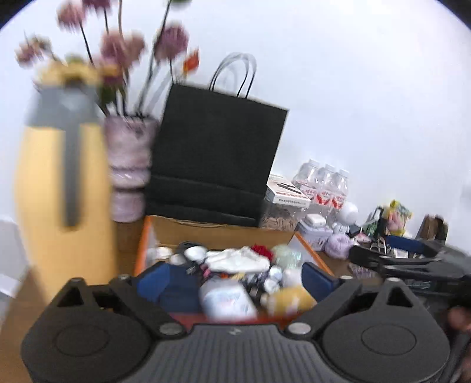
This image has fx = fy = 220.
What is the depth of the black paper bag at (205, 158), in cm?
46.6
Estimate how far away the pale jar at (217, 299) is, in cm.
31.7
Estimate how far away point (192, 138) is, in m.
0.42
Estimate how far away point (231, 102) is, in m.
0.40
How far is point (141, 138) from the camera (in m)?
0.39
